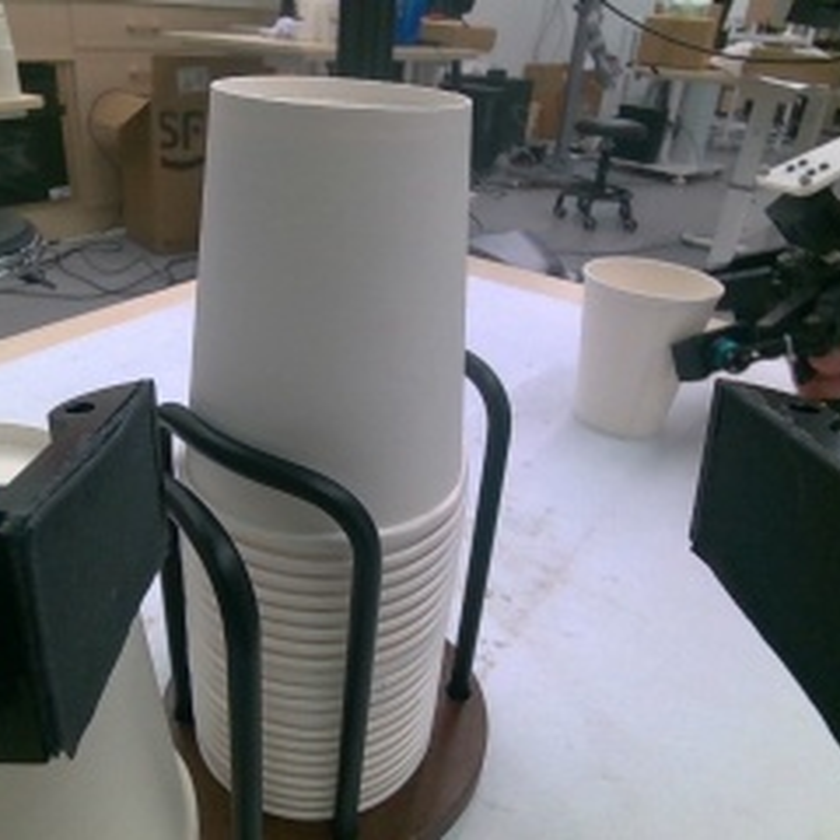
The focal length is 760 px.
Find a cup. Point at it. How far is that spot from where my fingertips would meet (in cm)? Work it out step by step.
Where the fingertips would meet: at (432, 432), depth ≈ 11.2 cm
Cup: at (649, 299), depth ≈ 40.0 cm
Forward = object depth - fingertip depth = 40.0 - 11.2 = 28.8 cm
Right of the fingertips ≈ 14.1 cm
Down from the fingertips ≈ -6.5 cm
Total distance = √(forward² + right² + down²) = √(28.8² + 14.1² + (-6.5)²) = 32.7 cm
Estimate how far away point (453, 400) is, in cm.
17.6
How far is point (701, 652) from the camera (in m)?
0.301
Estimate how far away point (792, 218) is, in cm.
41.4
